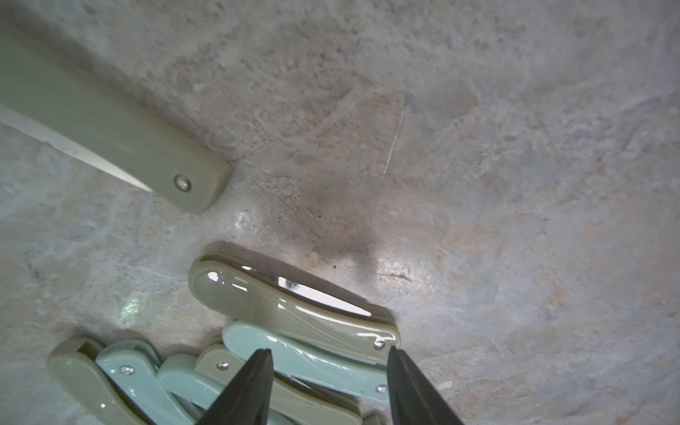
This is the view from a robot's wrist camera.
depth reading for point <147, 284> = 10.3 cm
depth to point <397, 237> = 9.6 cm
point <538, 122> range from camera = 8.0 cm
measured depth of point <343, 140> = 8.1 cm
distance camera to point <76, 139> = 7.6 cm
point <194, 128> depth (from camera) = 7.9 cm
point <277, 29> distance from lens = 6.8 cm
